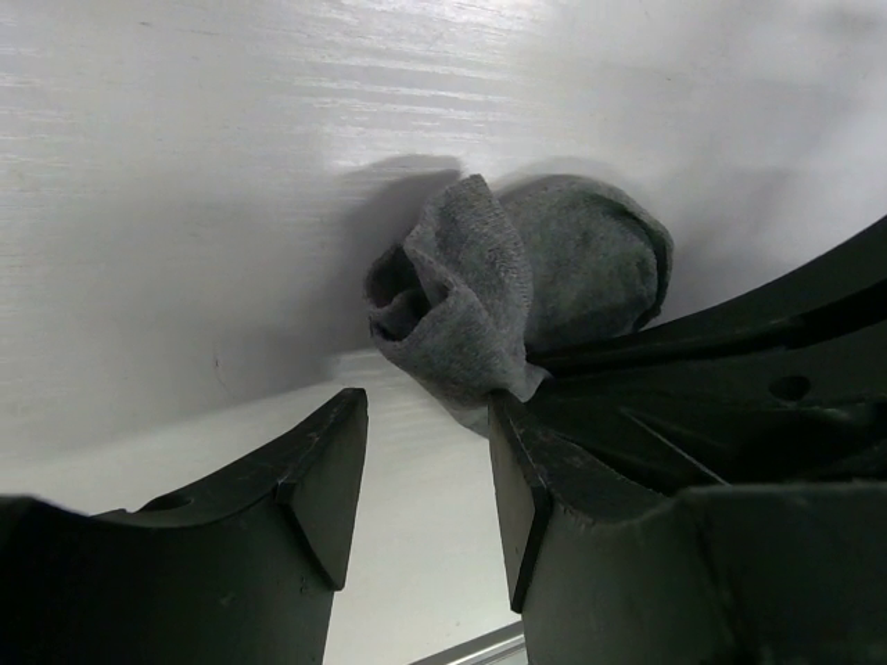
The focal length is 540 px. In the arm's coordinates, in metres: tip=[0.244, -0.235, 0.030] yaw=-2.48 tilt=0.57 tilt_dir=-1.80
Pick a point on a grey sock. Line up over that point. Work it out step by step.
Grey sock: at (559, 266)
Going straight down, the gripper lands at: (425, 398)
Error right in the picture ≈ 0.052 m
Error up in the picture ≈ 0.023 m
Picture right, in the arm's axes = (cos(yaw), sin(yaw)) = (cos(-2.48), sin(-2.48)) = (-0.789, -0.614)
Picture up, in the arm's axes = (-sin(yaw), cos(yaw)) = (0.614, -0.789)
Move = error right × picture right + error up × picture up = 0.052 × (-0.789, -0.614) + 0.023 × (0.614, -0.789) = (-0.027, -0.050) m
Target = tip + move = (0.244, -0.235) + (-0.027, -0.050) = (0.217, -0.285) m
Length of the move = √((-0.027)² + (-0.050)²) = 0.057 m
Lined up before the move (within 0.02 m)? 0.057 ≥ 0.02, so no
